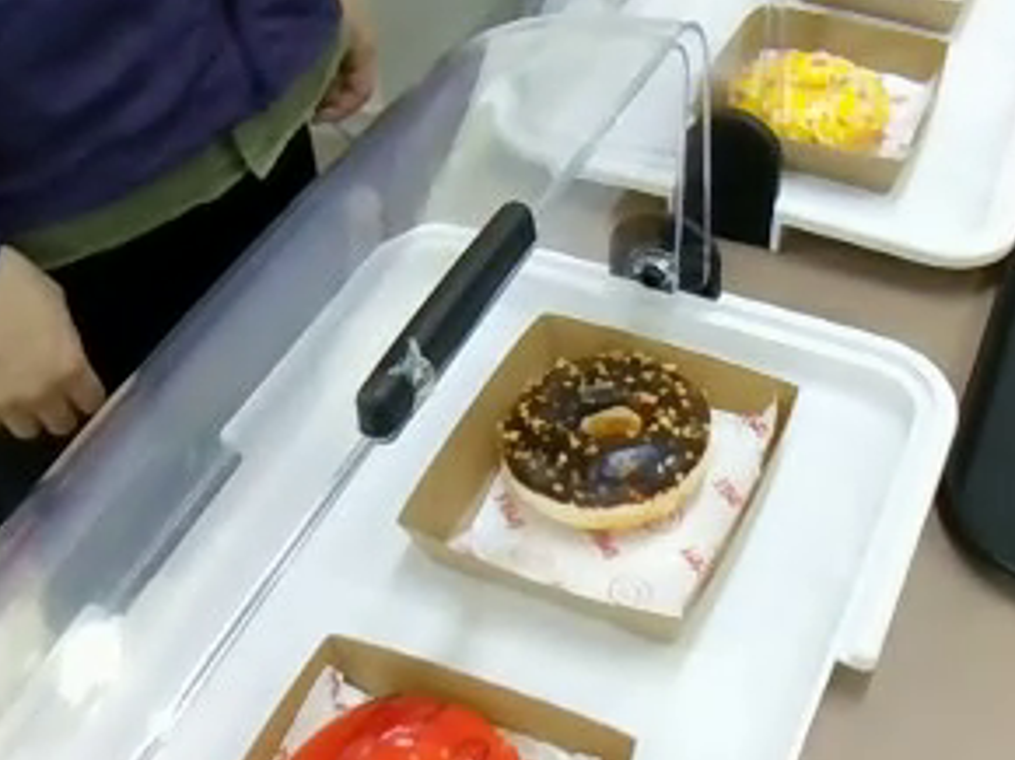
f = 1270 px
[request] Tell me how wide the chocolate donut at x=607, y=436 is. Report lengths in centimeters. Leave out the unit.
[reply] 8.9
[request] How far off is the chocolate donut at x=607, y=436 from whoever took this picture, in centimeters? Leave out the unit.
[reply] 54.3
